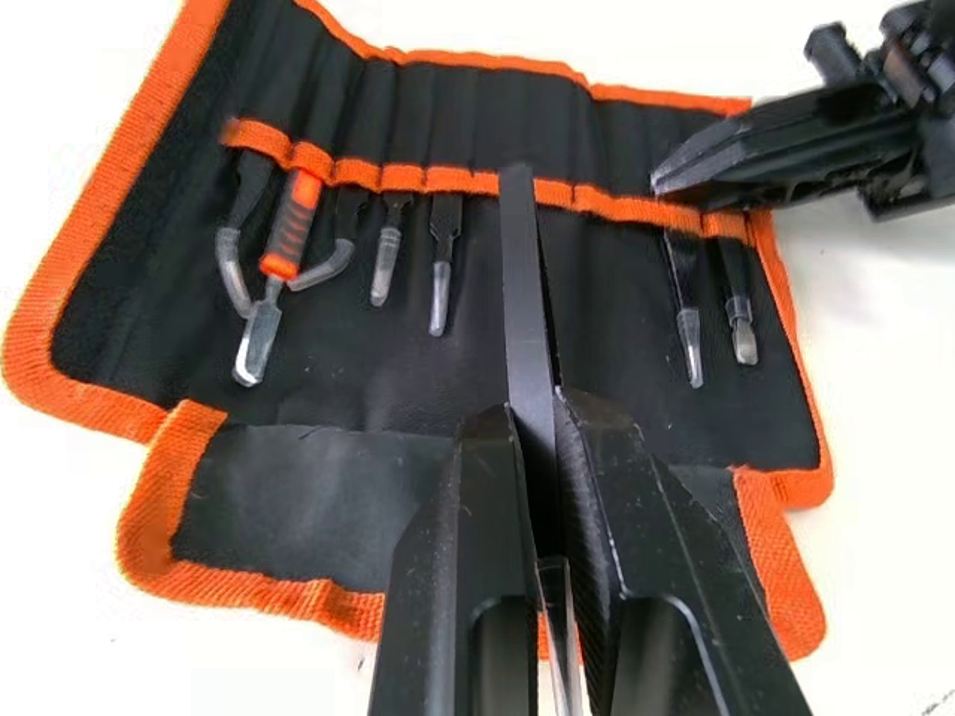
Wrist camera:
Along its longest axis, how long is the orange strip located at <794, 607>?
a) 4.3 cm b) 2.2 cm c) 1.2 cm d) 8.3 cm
a)
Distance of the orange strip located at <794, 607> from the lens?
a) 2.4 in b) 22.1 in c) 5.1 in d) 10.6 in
c)
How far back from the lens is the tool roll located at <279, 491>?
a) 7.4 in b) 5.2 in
b)
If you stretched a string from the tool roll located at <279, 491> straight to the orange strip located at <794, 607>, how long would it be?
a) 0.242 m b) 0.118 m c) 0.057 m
b)
